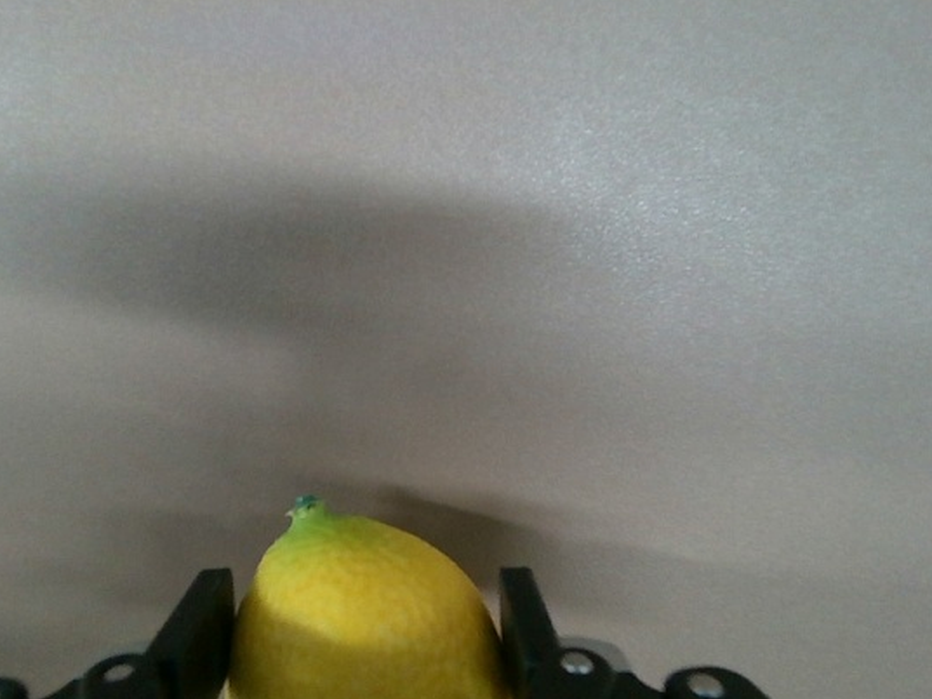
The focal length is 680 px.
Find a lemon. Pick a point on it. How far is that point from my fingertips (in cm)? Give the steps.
Where the fingertips would meet: at (366, 593), depth ≈ 16.4 cm
Lemon: at (366, 663), depth ≈ 12.9 cm
Ahead = object depth − fingertip depth = 12.9 − 16.4 = -3.5 cm
Right of the fingertips ≈ 0.2 cm
Down from the fingertips ≈ 0.1 cm
Straight-line distance = √(ahead² + right² + down²) = √((-3.5)² + 0.2² + 0.1²) = 3.5 cm
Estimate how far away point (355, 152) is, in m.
0.148
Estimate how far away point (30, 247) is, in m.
0.160
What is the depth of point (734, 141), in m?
0.140
